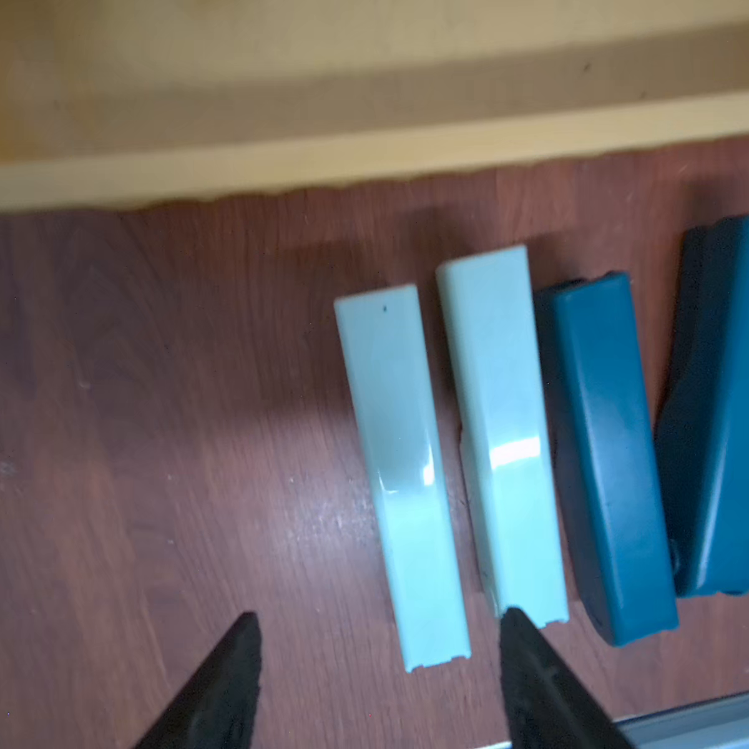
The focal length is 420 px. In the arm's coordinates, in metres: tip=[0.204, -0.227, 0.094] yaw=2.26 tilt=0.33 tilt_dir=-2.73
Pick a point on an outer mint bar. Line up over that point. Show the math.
Outer mint bar: at (401, 473)
Going straight down, the gripper lands at: (373, 509)
Error right in the image ≈ 0.009 m
Error up in the image ≈ 0.013 m
Image right, in the arm's axes = (cos(yaw), sin(yaw)) = (cos(2.26), sin(2.26)) = (-0.636, 0.772)
Image up, in the arm's axes = (-sin(yaw), cos(yaw)) = (-0.772, -0.636)
Move = error right × image right + error up × image up = 0.009 × (-0.636, 0.772) + 0.013 × (-0.772, -0.636) = (-0.016, -0.001) m
Target = tip + move = (0.204, -0.227) + (-0.016, -0.001) = (0.188, -0.228) m
Distance to move = √((-0.016)² + (-0.001)²) = 0.016 m
Lined up before moving (within 0.02 m)? 0.016 < 0.02, so yes
